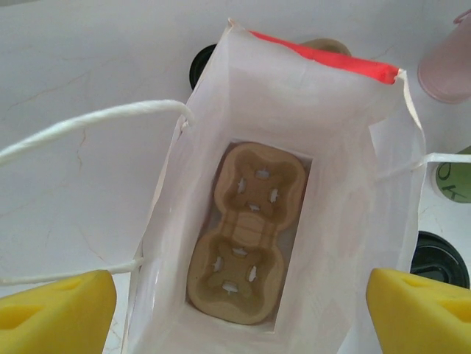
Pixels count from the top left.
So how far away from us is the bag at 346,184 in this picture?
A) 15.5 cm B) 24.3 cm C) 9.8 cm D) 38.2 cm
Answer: B
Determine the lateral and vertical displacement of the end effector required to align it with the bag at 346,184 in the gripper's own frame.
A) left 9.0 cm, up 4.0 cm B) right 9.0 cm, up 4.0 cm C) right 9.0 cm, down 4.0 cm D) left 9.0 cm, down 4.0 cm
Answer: C
